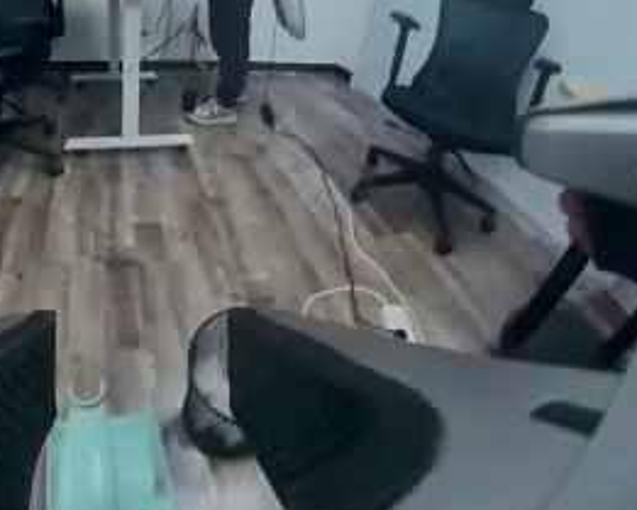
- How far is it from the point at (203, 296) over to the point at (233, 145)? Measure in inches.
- 36.7 inches
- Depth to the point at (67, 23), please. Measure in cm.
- 169.3 centimetres
